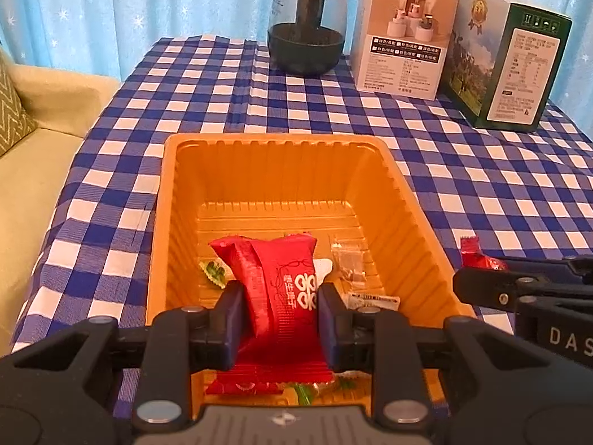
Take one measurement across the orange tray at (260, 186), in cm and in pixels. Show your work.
True span ≈ 21.6 cm
Edge pixels: (154, 226), (432, 230)
Apparent span = √((432 - 154)² + (230 - 226)²) = 278 px
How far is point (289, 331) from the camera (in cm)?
13.9
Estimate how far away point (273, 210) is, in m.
0.415
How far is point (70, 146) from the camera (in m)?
1.031
